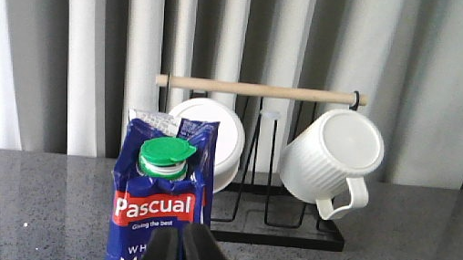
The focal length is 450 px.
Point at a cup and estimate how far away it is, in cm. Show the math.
Position in the image: (327, 160)
Edge pixels: (300, 198), (377, 130)
Size in the image = √((377 - 300)² + (198 - 130)²) = 103 px
Actual size ≈ 11.2 cm
Depth = focal length × actual size / size in the image = 450 × 11.2 / 103 = 48.9 cm
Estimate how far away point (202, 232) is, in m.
0.107
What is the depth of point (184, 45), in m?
0.638
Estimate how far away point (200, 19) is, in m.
0.639
